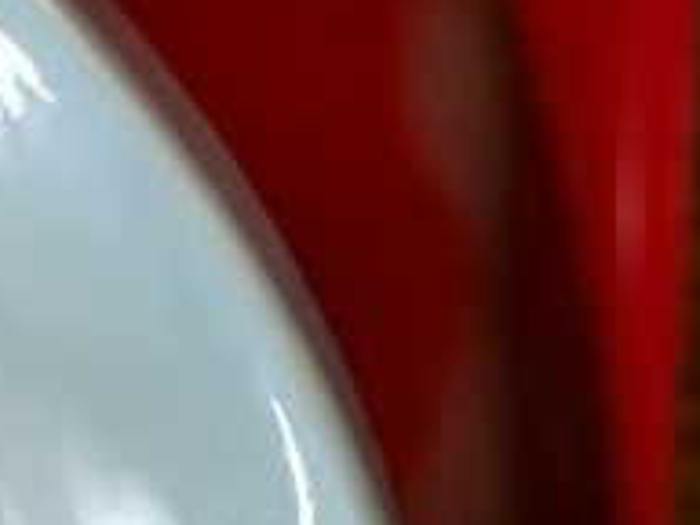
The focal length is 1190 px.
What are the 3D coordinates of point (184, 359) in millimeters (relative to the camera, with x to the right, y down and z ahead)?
(-13, 8, 96)

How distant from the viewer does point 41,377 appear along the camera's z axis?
0.329ft

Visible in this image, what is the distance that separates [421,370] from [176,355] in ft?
0.07

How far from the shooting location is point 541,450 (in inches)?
3.91

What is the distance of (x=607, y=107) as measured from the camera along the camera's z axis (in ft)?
0.27

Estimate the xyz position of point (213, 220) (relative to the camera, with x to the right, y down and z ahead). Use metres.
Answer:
(-0.010, -0.003, 0.093)

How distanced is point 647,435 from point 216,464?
0.04m

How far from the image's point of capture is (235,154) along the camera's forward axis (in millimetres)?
92

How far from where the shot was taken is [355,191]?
92 mm

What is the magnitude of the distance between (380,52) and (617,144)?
18 millimetres

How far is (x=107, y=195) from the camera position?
3.69 inches

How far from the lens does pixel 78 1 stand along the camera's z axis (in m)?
0.09

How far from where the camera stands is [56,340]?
0.324 feet

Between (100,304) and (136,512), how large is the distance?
0.02 m

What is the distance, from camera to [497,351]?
96 millimetres

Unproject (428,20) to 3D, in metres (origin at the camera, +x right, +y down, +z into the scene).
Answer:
(0.006, -0.017, 0.083)

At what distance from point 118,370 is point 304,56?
0.03m
